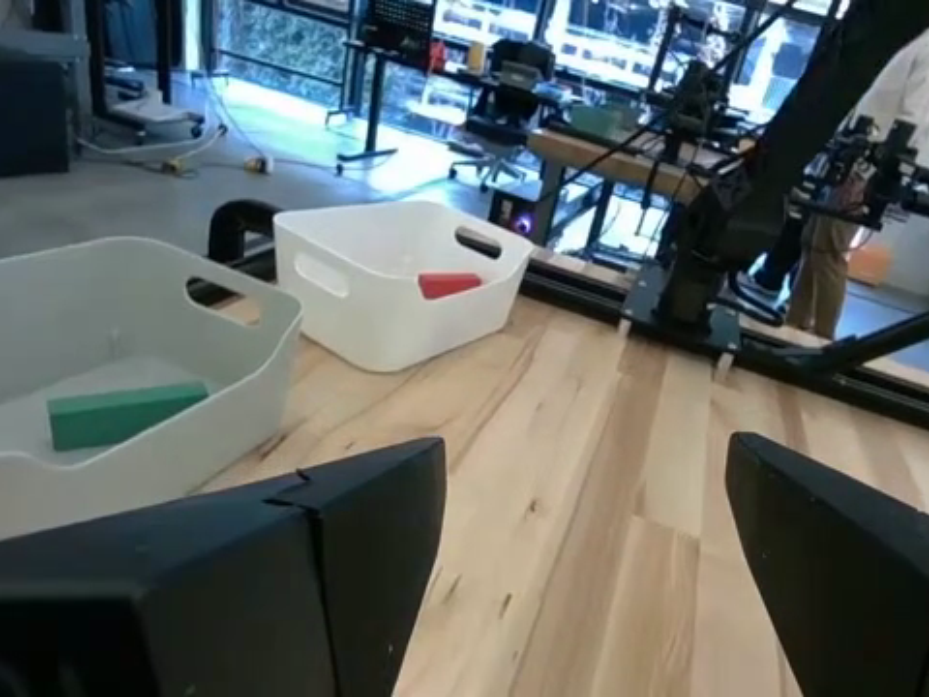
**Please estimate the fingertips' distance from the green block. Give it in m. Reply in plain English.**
The separation between the fingertips and the green block measures 0.311 meters.

